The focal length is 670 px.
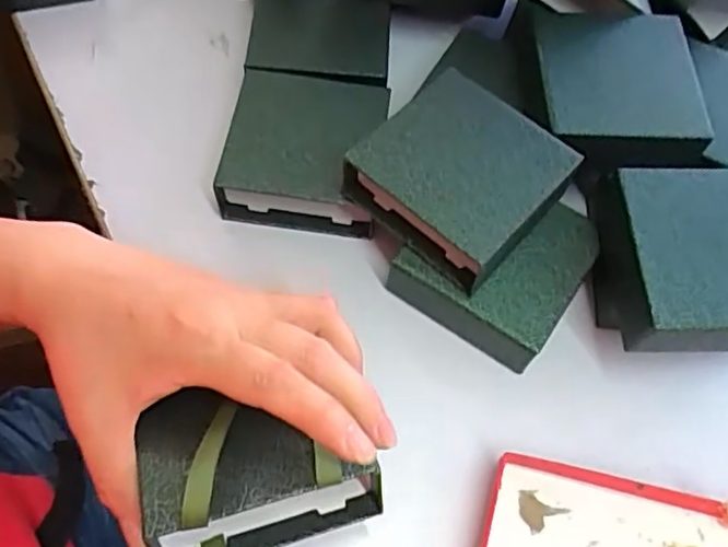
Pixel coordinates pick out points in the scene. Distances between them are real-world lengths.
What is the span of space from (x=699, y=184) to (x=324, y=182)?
0.200 meters

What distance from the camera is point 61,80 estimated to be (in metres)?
0.452

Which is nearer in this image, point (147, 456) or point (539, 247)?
point (147, 456)

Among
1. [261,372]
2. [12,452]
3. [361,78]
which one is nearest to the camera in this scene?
[261,372]

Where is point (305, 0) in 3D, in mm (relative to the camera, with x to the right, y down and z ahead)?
(-39, -184, 454)

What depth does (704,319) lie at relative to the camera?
0.322 m

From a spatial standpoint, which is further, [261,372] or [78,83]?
[78,83]

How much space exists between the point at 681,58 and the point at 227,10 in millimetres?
301

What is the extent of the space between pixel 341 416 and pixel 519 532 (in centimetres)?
14.0

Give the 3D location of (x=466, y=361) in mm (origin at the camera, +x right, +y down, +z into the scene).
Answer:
(58, 50, 384)

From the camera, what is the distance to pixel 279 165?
386 millimetres

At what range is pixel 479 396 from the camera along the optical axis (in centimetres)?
37.4

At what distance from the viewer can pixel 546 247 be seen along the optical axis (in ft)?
1.218

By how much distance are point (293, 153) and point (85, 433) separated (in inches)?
7.56

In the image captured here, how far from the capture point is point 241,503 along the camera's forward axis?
257mm

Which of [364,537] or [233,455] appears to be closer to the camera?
[233,455]

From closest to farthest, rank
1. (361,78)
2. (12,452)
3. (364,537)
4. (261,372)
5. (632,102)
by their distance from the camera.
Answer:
(261,372) < (364,537) < (632,102) < (361,78) < (12,452)

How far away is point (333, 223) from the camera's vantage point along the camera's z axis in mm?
411

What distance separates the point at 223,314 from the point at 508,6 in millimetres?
295

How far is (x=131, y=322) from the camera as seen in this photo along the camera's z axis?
0.908 feet

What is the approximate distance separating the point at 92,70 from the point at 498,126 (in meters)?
0.285

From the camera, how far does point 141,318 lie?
0.904 ft

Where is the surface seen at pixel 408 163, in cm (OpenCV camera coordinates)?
(2.3, -5.7, 34.7)
